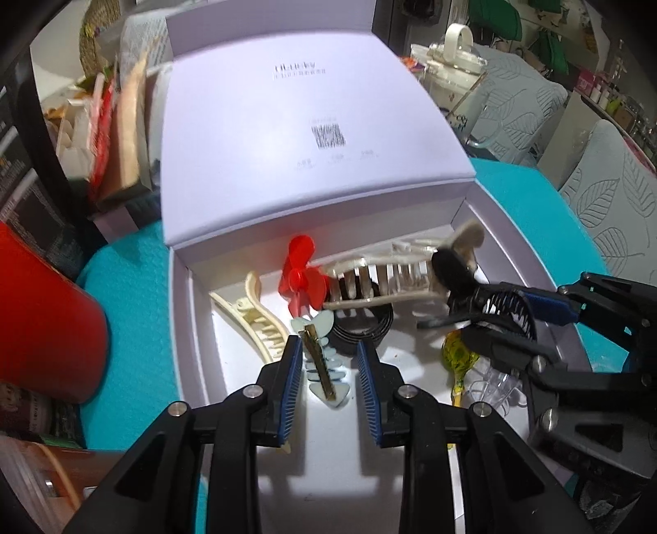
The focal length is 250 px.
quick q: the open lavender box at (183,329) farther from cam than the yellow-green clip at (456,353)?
No
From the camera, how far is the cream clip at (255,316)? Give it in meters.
0.144 m
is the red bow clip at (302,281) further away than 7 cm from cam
Yes
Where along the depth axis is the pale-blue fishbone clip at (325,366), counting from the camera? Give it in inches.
5.0 in
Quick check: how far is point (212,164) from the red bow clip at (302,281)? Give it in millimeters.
91 mm
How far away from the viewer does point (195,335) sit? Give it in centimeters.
12.2 cm
